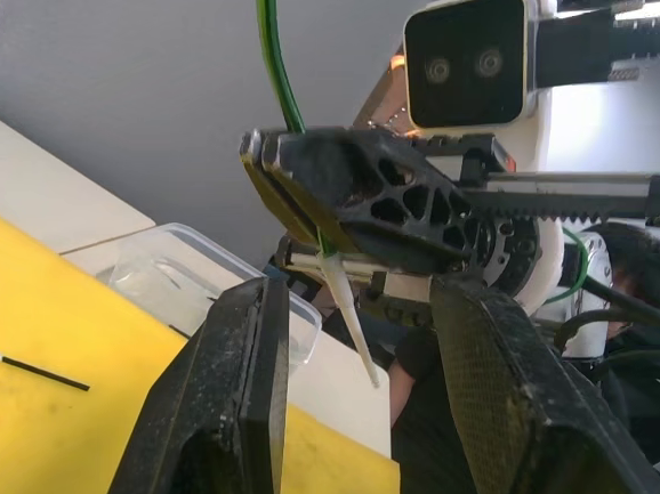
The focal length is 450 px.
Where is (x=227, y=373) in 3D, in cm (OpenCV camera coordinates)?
(-1.4, 1.8, 6.1)

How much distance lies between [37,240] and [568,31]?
1.471ft

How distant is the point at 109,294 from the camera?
1.260 feet

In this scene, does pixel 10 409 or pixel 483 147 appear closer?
pixel 483 147

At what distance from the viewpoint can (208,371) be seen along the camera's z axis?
0.202 ft

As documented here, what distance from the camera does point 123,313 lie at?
1.221 ft

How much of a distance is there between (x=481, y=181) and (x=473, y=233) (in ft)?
0.05

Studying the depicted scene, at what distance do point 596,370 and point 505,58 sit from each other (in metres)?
0.19

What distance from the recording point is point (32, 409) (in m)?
0.24

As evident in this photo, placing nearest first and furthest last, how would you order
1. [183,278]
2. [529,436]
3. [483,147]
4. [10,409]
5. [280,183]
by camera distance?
[529,436] < [280,183] < [483,147] < [10,409] < [183,278]

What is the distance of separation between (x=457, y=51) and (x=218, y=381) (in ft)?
0.42

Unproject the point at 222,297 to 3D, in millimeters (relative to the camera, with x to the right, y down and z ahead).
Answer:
(-19, 9, 79)

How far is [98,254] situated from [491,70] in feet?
1.39

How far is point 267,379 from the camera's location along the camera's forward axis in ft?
0.20

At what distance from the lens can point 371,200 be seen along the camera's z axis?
0.325 ft

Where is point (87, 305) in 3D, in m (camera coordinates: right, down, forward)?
(-0.196, 0.047, 0.355)

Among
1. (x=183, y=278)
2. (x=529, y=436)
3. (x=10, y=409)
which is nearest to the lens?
(x=529, y=436)

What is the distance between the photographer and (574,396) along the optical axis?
0.06 meters

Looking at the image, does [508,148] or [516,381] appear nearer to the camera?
[516,381]

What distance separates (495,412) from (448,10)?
13.1 centimetres

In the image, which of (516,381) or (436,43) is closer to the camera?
(516,381)

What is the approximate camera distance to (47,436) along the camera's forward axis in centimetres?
23.5

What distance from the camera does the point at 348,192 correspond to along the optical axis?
9.5 cm
